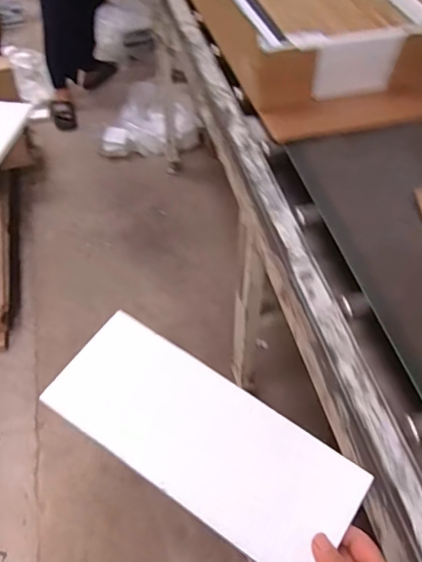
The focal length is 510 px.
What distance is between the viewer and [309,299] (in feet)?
2.42

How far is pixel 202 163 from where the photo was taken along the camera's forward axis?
7.040 ft

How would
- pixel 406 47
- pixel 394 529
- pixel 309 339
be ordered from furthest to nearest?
pixel 406 47 → pixel 309 339 → pixel 394 529

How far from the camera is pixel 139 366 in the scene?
50.0 cm

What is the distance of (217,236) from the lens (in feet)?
6.07

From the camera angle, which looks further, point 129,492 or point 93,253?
point 93,253

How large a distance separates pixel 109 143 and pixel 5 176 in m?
0.44

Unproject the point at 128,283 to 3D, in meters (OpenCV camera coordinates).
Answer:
(-0.280, 0.013, 1.732)

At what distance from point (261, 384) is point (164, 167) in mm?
1029

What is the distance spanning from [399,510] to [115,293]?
1291mm

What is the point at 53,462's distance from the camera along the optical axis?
1364 millimetres

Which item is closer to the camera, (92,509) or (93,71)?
(92,509)

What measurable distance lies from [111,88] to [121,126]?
1.508ft

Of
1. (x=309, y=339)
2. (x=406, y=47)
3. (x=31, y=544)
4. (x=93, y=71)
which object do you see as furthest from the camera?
(x=93, y=71)

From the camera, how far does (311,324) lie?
0.72 m

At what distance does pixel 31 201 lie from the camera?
6.578ft

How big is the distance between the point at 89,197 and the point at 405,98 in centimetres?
133.9

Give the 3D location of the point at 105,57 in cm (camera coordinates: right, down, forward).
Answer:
(-50.8, -106.9, 255.5)

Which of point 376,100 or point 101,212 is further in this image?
point 101,212

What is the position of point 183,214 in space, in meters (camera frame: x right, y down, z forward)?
(-0.105, -0.246, 1.954)

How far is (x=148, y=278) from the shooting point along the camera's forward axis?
5.726 feet

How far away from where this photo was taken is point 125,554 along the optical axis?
3.940ft

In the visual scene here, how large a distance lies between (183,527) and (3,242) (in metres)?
1.10
